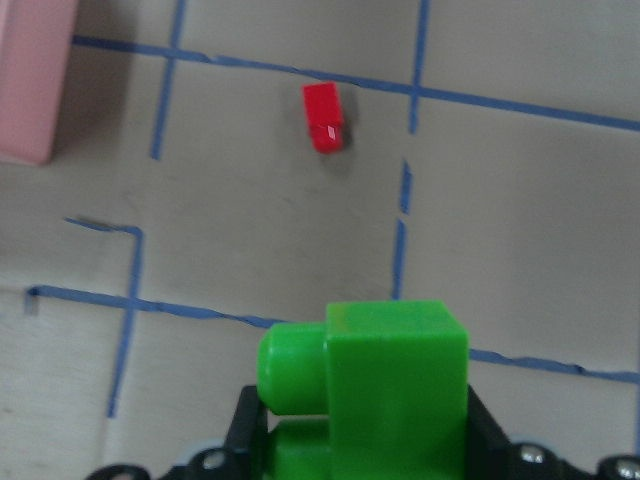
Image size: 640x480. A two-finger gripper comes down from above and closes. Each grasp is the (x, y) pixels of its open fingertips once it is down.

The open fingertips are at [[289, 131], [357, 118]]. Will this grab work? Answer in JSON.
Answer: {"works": true}

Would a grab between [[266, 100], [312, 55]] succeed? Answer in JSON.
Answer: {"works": false, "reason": "misses"}

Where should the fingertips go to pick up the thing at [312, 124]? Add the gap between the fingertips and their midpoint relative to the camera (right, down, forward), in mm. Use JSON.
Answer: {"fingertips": [[295, 127], [351, 120]], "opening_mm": 53, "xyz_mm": [2, -110, 435]}

